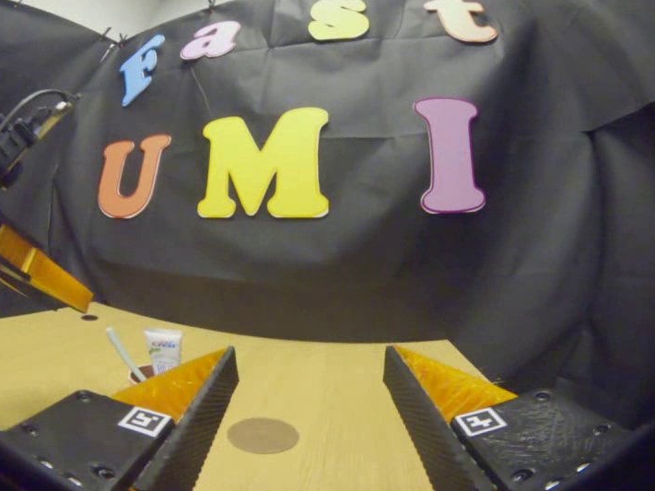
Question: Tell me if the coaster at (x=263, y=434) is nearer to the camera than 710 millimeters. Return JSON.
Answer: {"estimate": true}

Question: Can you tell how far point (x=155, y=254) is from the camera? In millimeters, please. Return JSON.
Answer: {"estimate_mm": 782}

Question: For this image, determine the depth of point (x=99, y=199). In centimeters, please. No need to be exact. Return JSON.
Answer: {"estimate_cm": 86}

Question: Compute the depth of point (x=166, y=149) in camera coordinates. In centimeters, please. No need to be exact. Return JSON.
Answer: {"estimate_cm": 80}

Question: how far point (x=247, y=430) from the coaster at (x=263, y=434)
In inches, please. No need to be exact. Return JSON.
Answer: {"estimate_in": 1}

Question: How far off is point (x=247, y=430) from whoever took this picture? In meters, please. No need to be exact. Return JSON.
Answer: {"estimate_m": 0.35}

